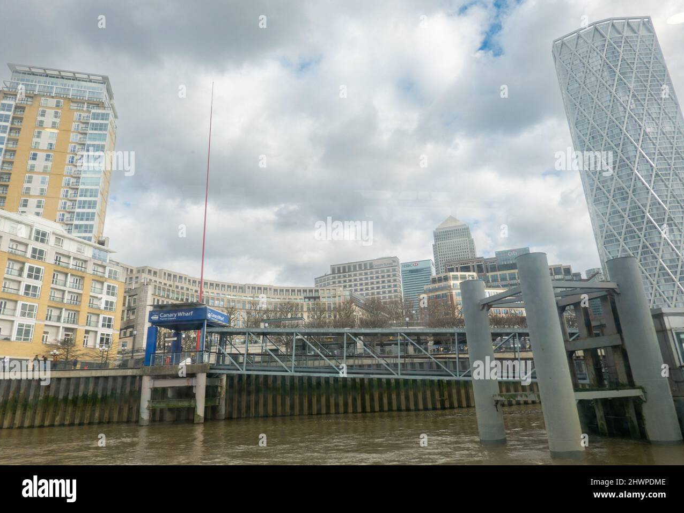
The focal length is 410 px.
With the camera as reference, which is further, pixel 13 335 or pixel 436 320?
pixel 436 320

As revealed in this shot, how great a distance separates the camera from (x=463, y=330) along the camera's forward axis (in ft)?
91.9

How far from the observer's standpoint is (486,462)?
1395 centimetres

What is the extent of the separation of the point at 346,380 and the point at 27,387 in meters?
26.5

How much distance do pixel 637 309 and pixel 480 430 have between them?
7.91 metres

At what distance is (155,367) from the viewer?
3228cm

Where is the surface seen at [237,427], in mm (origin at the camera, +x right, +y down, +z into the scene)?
(-7144, 11712, 28140)

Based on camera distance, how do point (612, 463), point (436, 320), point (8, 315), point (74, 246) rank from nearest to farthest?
point (612, 463) < point (8, 315) < point (74, 246) < point (436, 320)

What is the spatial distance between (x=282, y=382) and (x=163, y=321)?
11939 millimetres

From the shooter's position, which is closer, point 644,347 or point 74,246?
point 644,347

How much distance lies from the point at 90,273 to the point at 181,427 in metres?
45.3

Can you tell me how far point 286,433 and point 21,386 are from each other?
2335cm

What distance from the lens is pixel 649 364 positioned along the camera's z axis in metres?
15.4

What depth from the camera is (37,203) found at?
80.1m

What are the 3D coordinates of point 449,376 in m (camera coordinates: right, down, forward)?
(6.84, 7.61, 26.06)

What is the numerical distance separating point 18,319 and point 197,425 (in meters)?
38.2

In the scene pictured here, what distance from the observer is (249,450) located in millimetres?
18345

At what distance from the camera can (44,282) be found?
56938 mm

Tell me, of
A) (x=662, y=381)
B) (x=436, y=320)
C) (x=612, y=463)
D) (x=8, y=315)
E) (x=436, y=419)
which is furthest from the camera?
(x=436, y=320)

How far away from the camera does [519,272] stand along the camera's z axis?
15.3 m

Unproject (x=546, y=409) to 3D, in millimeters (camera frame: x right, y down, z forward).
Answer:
(7033, 5241, 14092)

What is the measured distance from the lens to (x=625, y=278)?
16.2 metres

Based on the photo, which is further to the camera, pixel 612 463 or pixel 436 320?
pixel 436 320
